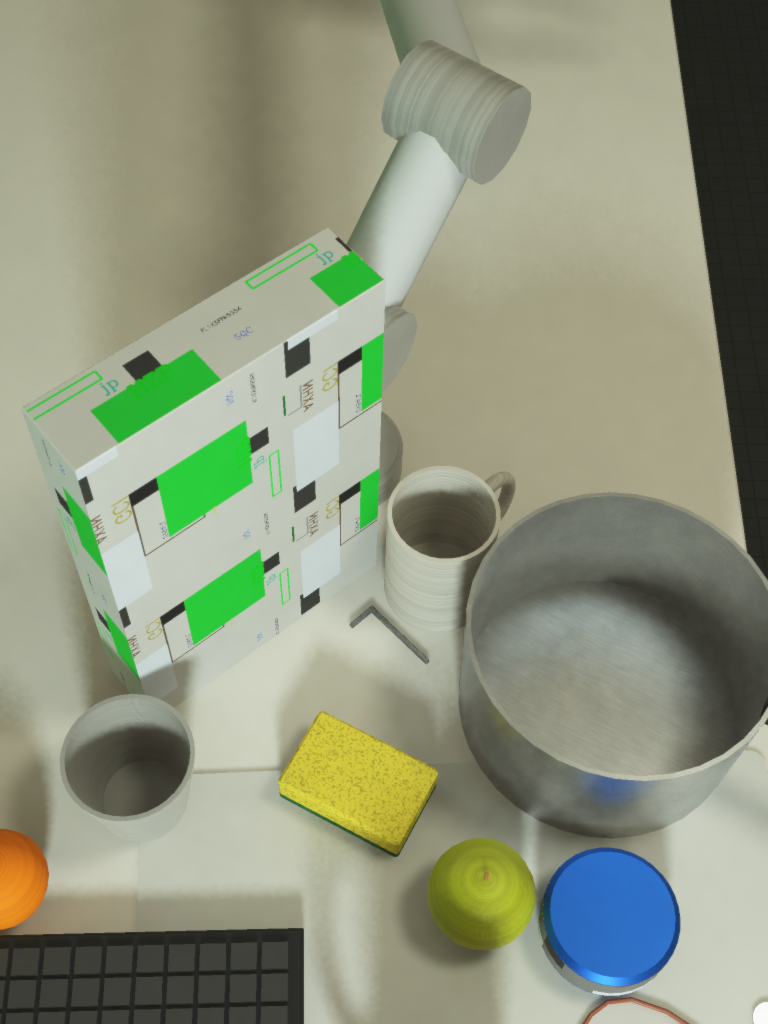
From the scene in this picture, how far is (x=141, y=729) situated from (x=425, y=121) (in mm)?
427

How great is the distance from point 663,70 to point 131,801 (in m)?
0.840

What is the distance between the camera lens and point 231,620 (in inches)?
35.80

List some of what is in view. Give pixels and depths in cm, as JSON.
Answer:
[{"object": "pot", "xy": [613, 662], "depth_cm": 96.6}, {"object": "sponge", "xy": [358, 783], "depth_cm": 89.0}]

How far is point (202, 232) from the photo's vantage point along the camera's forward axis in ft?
3.856

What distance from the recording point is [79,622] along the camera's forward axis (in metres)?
0.979

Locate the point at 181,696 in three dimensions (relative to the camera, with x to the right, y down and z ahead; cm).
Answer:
(-13.9, 12.6, 94.1)

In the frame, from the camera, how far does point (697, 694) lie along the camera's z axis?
0.954 meters

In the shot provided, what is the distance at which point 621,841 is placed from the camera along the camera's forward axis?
0.902 m

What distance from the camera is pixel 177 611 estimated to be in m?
0.848

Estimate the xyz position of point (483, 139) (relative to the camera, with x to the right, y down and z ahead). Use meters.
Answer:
(0.061, -0.228, 0.839)

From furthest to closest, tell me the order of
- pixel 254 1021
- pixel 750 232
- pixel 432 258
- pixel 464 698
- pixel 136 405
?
pixel 750 232, pixel 432 258, pixel 464 698, pixel 254 1021, pixel 136 405

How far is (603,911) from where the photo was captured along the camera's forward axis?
0.843 m

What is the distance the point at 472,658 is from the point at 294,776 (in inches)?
5.82

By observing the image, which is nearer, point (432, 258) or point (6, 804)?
point (6, 804)

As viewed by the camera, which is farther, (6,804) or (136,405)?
(6,804)

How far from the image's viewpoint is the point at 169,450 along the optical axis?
71.5 centimetres

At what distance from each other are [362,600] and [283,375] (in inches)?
11.51
